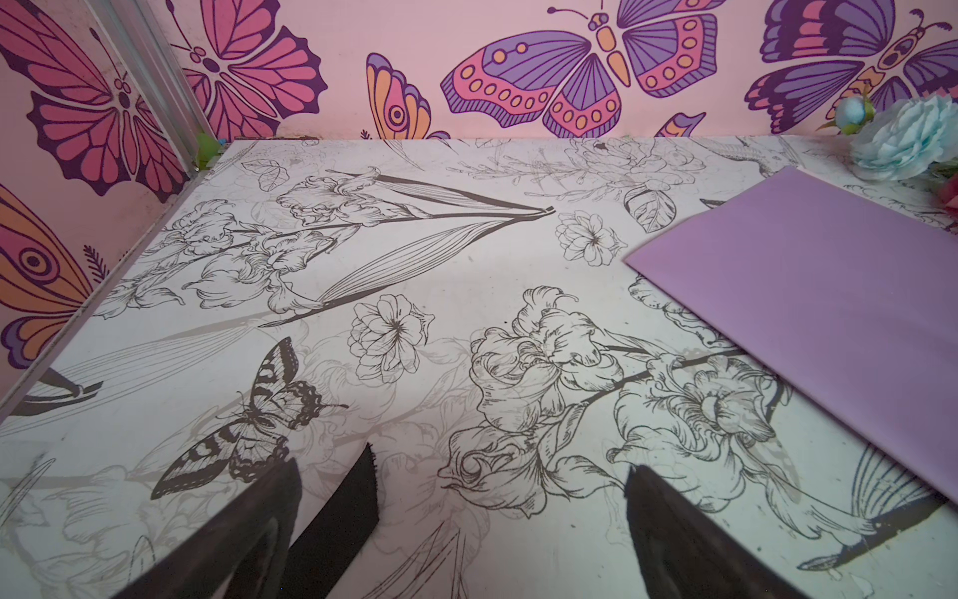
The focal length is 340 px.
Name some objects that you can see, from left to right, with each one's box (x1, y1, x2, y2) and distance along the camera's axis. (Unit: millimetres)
black fabric strip: [277, 444, 379, 599], 144 mm
light blue artificial flower: [835, 95, 867, 132], 347 mm

